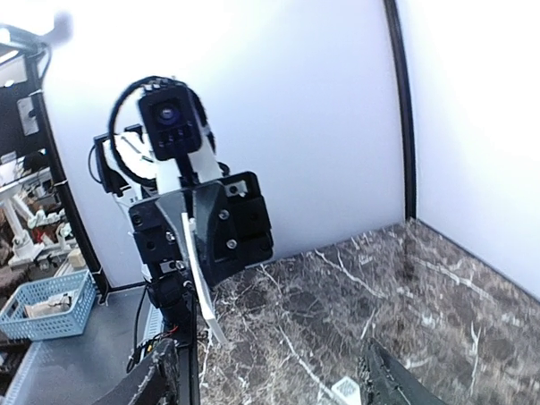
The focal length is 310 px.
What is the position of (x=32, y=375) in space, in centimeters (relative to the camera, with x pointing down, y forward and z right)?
(41.6, 49.8, -56.6)

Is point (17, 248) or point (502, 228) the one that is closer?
point (502, 228)

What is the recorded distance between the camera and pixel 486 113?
564 mm

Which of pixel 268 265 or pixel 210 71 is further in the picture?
pixel 268 265

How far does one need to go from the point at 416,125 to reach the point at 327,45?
36.5 cm

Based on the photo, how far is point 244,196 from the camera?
232 millimetres

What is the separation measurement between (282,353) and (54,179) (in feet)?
2.346

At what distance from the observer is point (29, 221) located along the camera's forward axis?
1044mm

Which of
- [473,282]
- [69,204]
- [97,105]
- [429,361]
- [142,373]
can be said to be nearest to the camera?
[142,373]

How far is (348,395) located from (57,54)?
971 mm

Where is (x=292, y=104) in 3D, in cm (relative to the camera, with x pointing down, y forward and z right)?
(-26.3, 78.9, 6.1)

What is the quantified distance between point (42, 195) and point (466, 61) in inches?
51.70

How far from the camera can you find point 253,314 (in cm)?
66.4

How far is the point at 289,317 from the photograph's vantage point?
0.635m

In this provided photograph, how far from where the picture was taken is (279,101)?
2.552ft

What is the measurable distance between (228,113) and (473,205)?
683 mm

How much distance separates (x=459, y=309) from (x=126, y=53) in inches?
37.88

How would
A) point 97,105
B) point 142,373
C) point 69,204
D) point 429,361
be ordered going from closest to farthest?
point 142,373
point 429,361
point 97,105
point 69,204

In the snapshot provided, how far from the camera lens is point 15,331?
1.916ft

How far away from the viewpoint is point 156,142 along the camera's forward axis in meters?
0.188

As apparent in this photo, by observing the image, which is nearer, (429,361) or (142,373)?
(142,373)

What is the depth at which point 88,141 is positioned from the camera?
689mm

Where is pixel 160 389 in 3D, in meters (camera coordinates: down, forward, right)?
(0.056, 0.076, -0.033)
